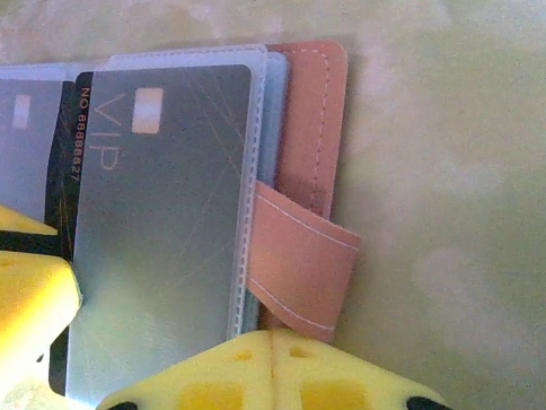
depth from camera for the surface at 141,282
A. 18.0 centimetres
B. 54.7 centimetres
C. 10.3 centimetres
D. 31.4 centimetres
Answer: C
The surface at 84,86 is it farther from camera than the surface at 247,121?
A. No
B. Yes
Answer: B
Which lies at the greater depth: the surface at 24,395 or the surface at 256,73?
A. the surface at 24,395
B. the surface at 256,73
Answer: A
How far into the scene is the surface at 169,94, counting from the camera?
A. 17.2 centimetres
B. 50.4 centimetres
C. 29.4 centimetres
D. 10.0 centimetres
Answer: D
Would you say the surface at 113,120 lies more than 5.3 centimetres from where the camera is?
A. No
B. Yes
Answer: B
